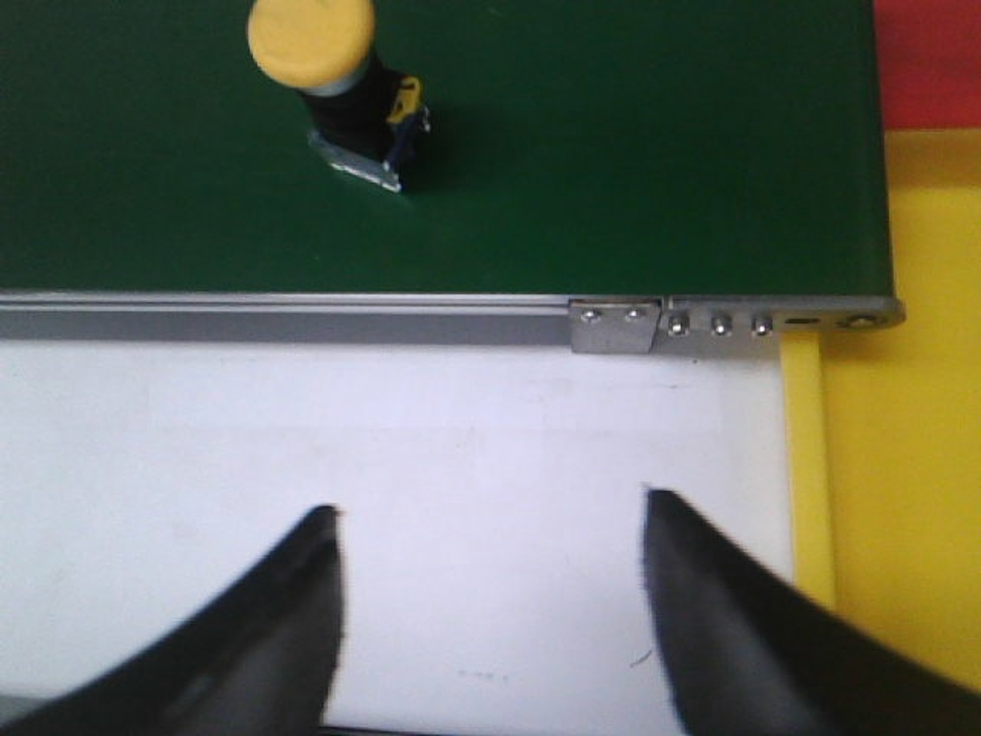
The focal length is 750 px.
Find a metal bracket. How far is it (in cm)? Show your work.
Pixel: (607, 328)
Edges: (570, 326), (656, 326)
Apparent size = 656 - 570 = 86 px
Actual size ≈ 3.2 cm
Distance from the camera = focal length * actual size / apparent size = 750 * 3.2 / 86 = 27.9 cm
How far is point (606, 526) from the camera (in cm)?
31.5
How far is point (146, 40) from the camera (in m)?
0.320
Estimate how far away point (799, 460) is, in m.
0.287
